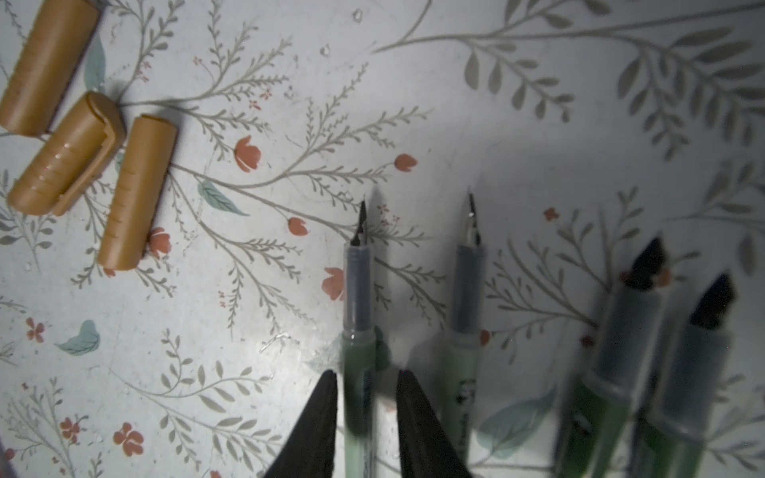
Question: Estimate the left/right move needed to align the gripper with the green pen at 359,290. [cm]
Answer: 0.5 centimetres left

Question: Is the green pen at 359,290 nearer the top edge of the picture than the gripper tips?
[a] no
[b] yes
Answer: b

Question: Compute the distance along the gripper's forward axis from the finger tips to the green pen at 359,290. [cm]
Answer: 1.1 centimetres

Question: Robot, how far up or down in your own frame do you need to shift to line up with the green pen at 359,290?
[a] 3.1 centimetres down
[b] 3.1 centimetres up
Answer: b

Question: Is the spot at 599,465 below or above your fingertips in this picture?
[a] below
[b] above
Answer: a

